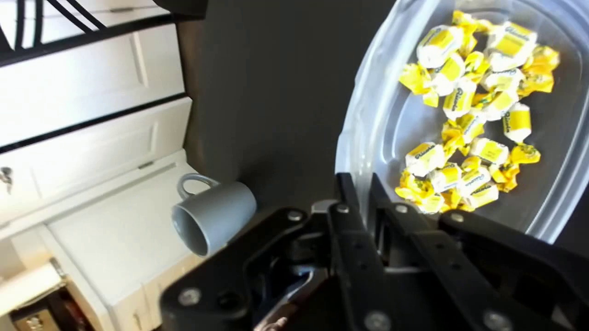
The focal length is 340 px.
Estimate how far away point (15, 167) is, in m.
1.41
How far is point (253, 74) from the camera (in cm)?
42.9
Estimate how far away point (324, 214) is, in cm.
13.3
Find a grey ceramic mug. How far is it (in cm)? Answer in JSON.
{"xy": [221, 214], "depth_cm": 48.8}
